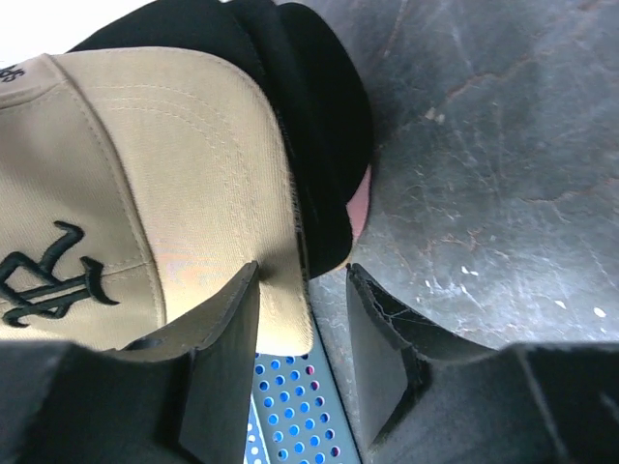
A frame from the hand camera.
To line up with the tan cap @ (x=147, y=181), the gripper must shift left.
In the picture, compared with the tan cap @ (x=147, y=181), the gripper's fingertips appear lower.
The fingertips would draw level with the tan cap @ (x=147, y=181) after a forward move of 34 mm.
